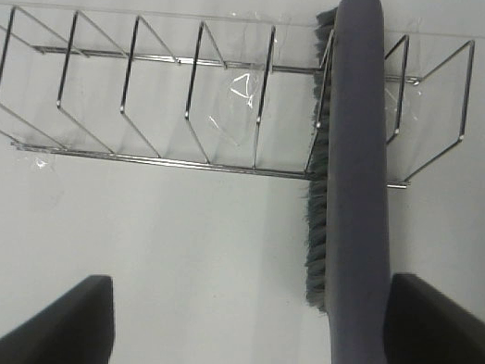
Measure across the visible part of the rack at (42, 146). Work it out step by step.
Physical size ~ 12.8 cm
Edge pixels: (129, 162), (144, 13)
Size in the image = sqrt((144 - 129)**2 + (162 - 13)**2) = 150 px
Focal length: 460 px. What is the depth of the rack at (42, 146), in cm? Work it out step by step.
Distance = focal length * physical size / size in the image = 460 * 12.8 / 150 = 39.3 cm
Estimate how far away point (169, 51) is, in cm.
38.2
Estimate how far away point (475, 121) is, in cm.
37.2
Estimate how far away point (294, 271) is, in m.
0.36
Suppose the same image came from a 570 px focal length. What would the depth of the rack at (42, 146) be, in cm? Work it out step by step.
Distance = focal length * physical size / size in the image = 570 * 12.8 / 150 = 48.6 cm
